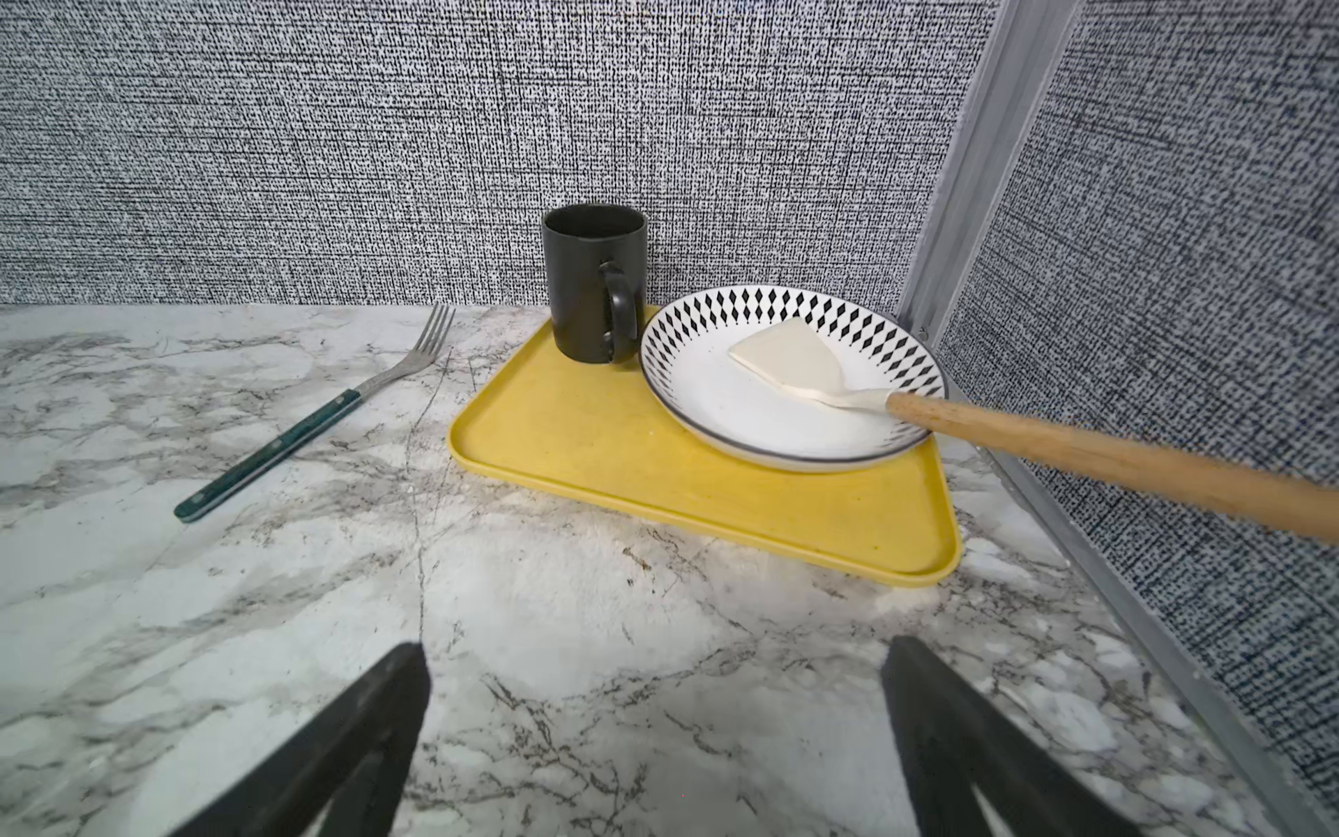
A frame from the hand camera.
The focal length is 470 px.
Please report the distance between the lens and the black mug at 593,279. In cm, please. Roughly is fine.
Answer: 34cm
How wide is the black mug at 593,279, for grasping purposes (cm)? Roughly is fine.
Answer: 8cm
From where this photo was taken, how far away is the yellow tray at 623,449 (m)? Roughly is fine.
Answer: 0.31m
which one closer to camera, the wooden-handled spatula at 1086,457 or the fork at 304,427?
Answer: The wooden-handled spatula
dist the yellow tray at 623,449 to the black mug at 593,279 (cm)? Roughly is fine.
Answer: 12cm
